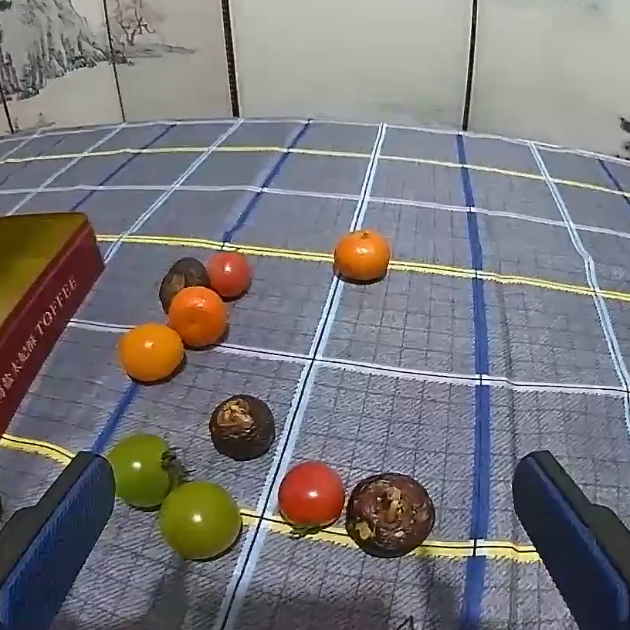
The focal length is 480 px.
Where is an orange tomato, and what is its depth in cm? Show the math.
Pixel: (199, 313)
Endpoints: (197, 286), (197, 347)
Size in the image = 347 − 286 = 61 px
True size ≈ 3.8 cm
Depth = focal length × true size / size in the image = 480 × 3.8 / 61 = 29.9 cm
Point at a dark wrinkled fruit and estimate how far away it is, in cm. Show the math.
Pixel: (242, 421)
Endpoints: (242, 394), (242, 460)
Size in the image = 460 − 394 = 66 px
True size ≈ 3.5 cm
Depth = focal length × true size / size in the image = 480 × 3.5 / 66 = 25.5 cm
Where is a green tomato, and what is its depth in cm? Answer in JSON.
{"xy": [199, 516], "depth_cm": 18.5}
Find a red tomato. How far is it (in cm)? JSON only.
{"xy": [310, 492], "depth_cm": 19.9}
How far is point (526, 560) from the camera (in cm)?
18.8
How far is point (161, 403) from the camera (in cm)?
27.0
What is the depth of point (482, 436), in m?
0.24
